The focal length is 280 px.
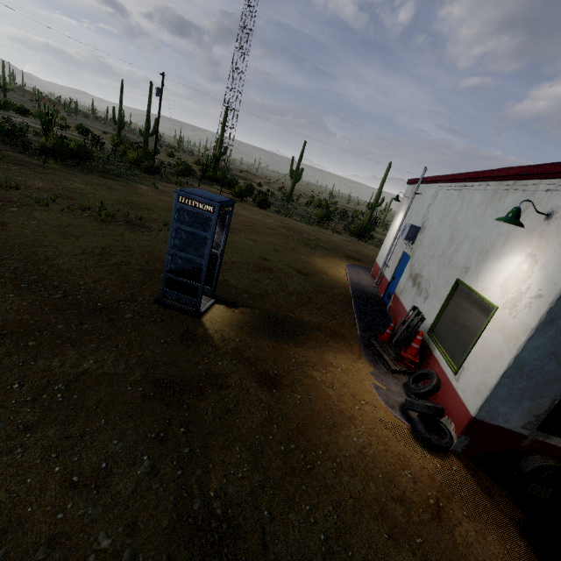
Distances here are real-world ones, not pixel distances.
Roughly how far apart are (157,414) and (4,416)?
1.71 metres

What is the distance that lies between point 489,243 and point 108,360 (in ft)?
25.1

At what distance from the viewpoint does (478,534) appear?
3762mm

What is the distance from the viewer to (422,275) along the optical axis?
869cm

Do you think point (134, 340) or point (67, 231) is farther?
point (67, 231)

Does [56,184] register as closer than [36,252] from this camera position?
No

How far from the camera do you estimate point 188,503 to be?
3154 millimetres

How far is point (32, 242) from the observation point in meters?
7.71

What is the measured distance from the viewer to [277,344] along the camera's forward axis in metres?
6.59

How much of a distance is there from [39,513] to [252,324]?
4.79m

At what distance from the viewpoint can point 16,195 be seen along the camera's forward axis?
10547 mm

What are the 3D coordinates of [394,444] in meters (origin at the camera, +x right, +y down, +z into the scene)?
(1.93, 2.79, 4.77)

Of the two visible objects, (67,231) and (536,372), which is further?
(67,231)

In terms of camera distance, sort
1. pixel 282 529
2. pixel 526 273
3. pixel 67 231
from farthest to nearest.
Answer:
pixel 67 231
pixel 526 273
pixel 282 529

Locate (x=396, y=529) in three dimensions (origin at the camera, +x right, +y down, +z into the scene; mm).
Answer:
(1453, 3120, 3510)

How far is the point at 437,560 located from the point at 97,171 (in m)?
24.9

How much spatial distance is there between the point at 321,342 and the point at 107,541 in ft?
17.2

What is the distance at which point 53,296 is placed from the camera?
575 centimetres

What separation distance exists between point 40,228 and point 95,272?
341cm

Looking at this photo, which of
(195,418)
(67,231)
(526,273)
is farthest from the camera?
(67,231)

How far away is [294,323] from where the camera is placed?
304 inches

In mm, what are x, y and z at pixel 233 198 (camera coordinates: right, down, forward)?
(-5057, -8839, 30250)

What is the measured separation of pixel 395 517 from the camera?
3645mm
